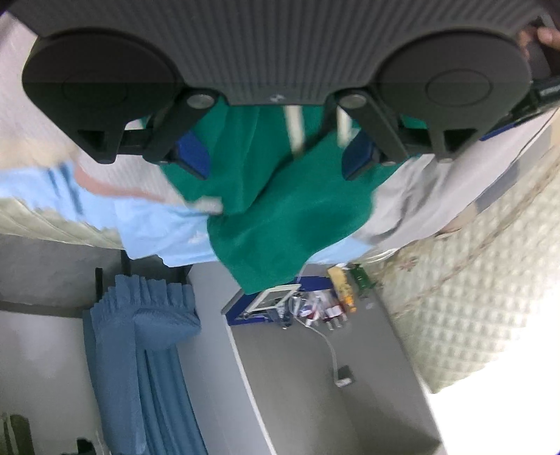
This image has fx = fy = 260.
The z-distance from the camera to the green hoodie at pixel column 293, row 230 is 312 mm.
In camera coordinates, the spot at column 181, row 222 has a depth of 348 mm.
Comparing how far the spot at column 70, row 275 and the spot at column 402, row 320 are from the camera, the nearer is the spot at column 402, row 320.
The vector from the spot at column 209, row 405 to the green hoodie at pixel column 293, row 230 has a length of 1284 mm.
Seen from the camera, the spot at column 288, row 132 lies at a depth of 246 mm.
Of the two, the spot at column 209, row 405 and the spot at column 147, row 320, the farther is the spot at column 209, row 405.
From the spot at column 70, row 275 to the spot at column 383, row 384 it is 1686 mm.
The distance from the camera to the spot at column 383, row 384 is 910 mm.
